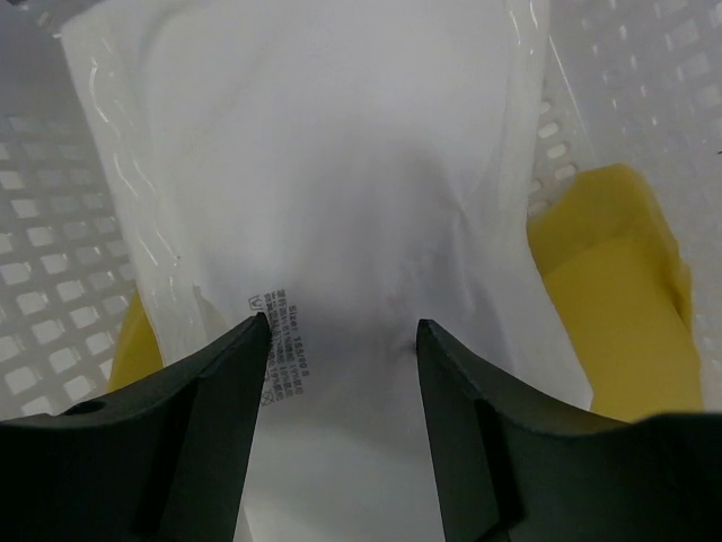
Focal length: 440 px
Which is nearer in depth, the surface at x=213, y=426 or the surface at x=122, y=334? Answer in a sentence.
It's the surface at x=213, y=426.
Which is nearer in depth, the surface at x=41, y=102 or the surface at x=200, y=378? Answer in a sentence.
It's the surface at x=200, y=378.
Depth of the surface at x=496, y=199 from the viewer, in cm? A rough figure will do. Tell me briefly.
Approximately 16 centimeters.
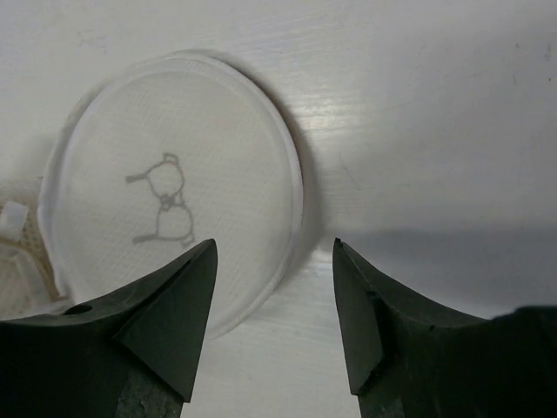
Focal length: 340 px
Which is nearer in depth, the surface at x=233, y=304 or the surface at x=301, y=79? Answer in a sentence.
It's the surface at x=301, y=79.
Which is nearer in depth, the surface at x=64, y=164 or the surface at x=444, y=311? Answer in a sentence.
It's the surface at x=444, y=311.
Depth of the surface at x=197, y=200 from the viewer, in cm? A rough figure will do. Tell me briefly.
Approximately 21 centimeters.
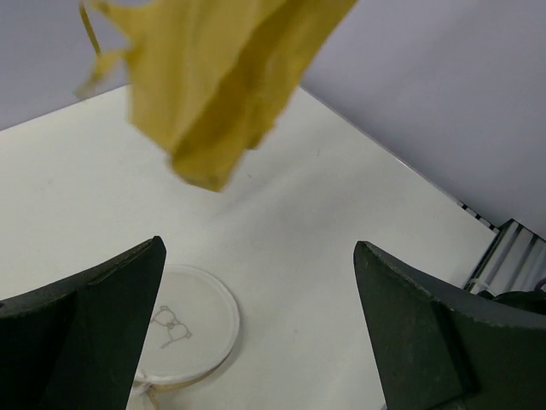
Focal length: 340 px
Which is nearer in depth, the surface at x=331, y=348 or the surface at x=202, y=209? Answer in a sentence.
It's the surface at x=331, y=348.
Which is nearer in depth, the surface at x=426, y=318 or the surface at x=62, y=217? Answer in a sentence.
It's the surface at x=426, y=318.
Depth of the surface at x=178, y=371 from the viewer, in cm? A rough figure will do. Tell me briefly.
Approximately 35 centimeters.
